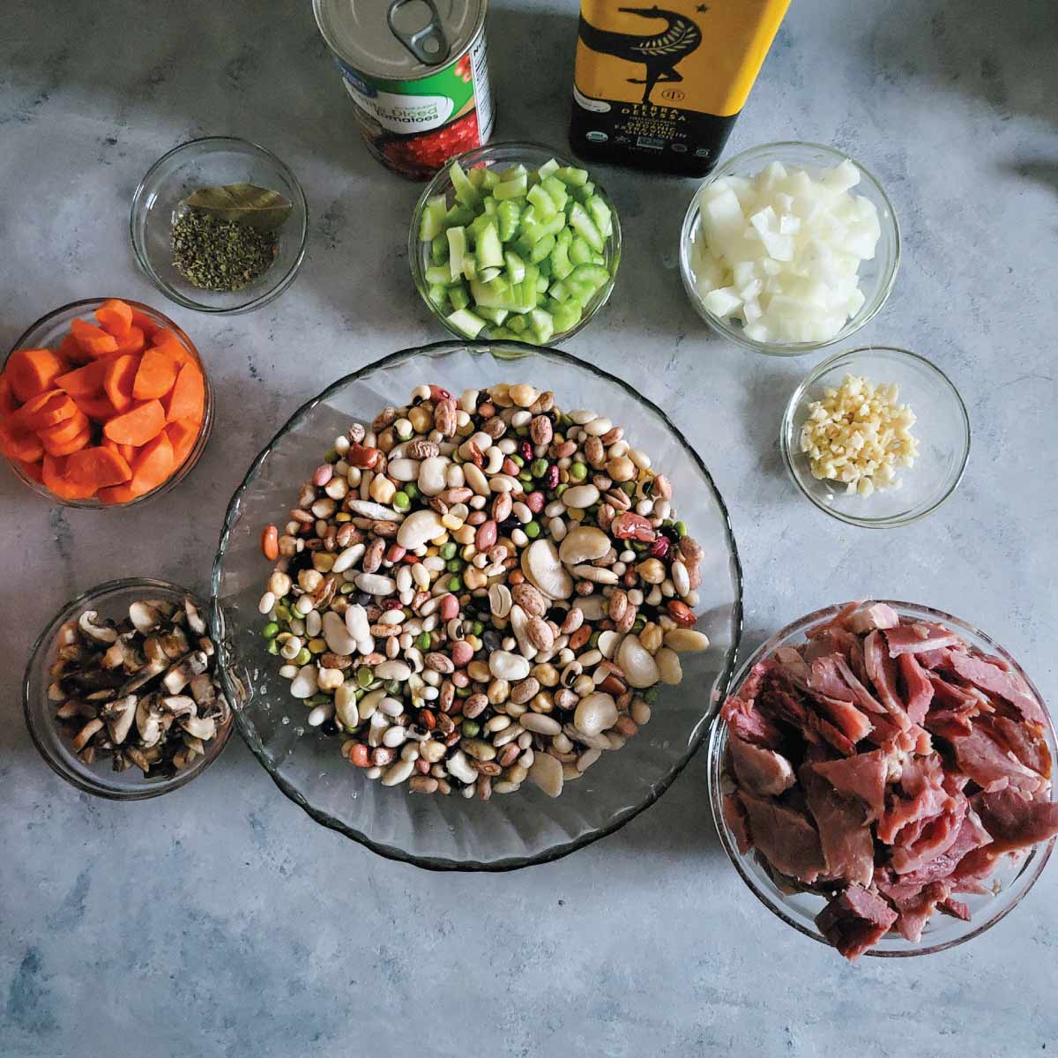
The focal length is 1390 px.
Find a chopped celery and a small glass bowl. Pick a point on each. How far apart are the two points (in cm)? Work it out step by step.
Chopped celery: at (517, 249), depth ≈ 67.2 cm
Small glass bowl: at (868, 270), depth ≈ 72.0 cm
Gap across the image ≈ 18.2 cm
Depth gap = 72.0 − 67.2 = 4.8 cm
Total distance = √(gap across the image² + depth gap²) = √(18.2² + 4.8²) = 18.8 cm
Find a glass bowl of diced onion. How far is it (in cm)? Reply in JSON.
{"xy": [789, 249], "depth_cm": 68.0}
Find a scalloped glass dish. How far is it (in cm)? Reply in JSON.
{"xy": [457, 815], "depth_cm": 68.6}
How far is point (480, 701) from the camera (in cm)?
65.4
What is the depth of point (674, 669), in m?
0.657
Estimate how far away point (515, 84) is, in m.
0.722
